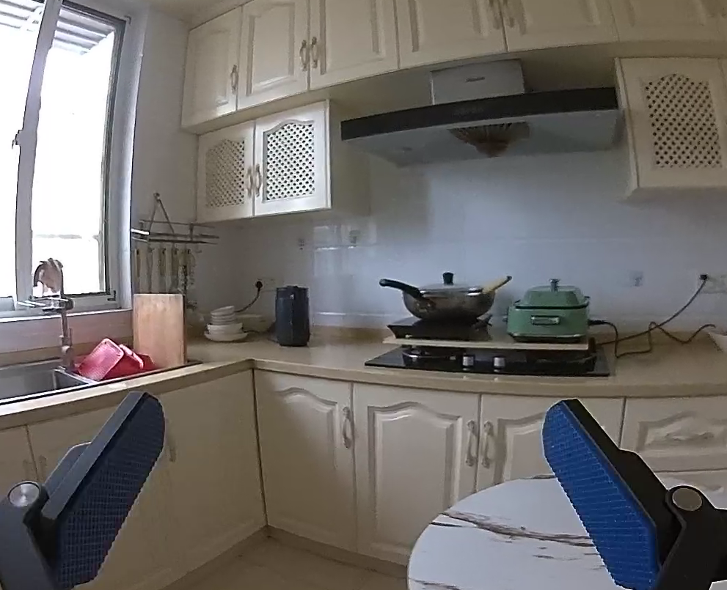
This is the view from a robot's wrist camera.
Quick one: depth of the surface at x=49, y=75? -> Around 1.56 m.
How far away from the viewer does the surface at x=177, y=118 sit? -> Around 2.05 m.
For this image, determine the depth of the surface at x=499, y=515. -> Around 0.56 m.
Which has the larger distance to the camera, the surface at x=269, y=11 or the surface at x=41, y=420? -> The surface at x=269, y=11.
what is distance of the surface at x=103, y=388 to the camera -> Around 1.15 m.
